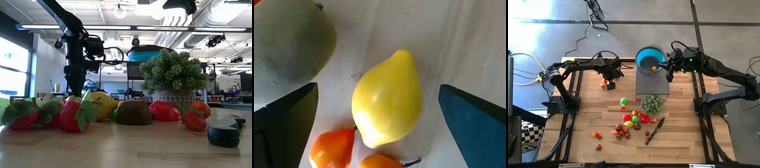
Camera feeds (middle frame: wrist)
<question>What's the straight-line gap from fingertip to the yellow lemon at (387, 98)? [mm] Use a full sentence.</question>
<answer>From the fingertips, the distance to the yellow lemon at (387, 98) comes to 5 mm.</answer>
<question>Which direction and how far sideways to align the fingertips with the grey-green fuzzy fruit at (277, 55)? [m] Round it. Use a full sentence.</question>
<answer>The sideways correction needed to align the end effector with the grey-green fuzzy fruit at (277, 55) is 0.05 m left.</answer>
